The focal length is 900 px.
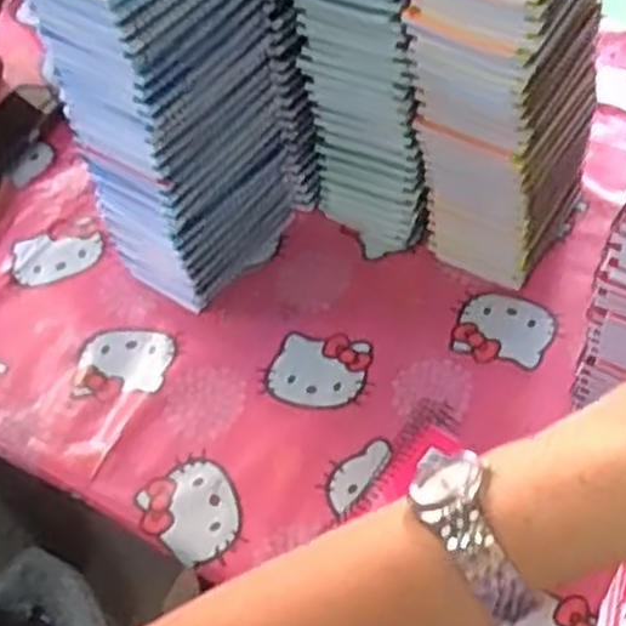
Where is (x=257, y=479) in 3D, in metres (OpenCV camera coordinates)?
(-0.040, 0.123, 0.664)

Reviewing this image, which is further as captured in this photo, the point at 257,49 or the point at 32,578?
the point at 32,578

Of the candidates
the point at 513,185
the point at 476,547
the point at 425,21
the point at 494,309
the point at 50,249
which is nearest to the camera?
the point at 476,547

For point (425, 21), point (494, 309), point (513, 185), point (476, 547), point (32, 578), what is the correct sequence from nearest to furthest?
point (476, 547), point (425, 21), point (513, 185), point (494, 309), point (32, 578)

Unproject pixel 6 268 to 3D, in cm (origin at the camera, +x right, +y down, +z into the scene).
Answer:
(-26.7, -3.7, 83.0)

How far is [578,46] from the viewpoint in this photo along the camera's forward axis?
650 millimetres

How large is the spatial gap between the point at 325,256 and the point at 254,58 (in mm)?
183

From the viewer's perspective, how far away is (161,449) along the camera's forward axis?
691 millimetres

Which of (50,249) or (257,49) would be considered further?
(50,249)

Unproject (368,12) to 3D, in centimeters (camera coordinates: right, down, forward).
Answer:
(3.9, -20.6, 63.8)

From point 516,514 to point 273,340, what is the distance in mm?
481

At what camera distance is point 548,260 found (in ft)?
2.528

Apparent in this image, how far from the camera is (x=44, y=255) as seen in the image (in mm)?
827

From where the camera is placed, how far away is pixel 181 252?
0.728 m

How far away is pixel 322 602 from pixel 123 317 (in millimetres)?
531

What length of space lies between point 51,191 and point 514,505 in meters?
0.708

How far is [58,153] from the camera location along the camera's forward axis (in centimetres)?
91.7

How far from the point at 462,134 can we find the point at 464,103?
31 mm

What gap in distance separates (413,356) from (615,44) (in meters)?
0.431

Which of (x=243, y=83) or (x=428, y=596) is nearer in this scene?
(x=428, y=596)

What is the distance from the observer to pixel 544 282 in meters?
0.757

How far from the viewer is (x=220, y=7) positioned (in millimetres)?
641

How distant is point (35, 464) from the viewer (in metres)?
0.703
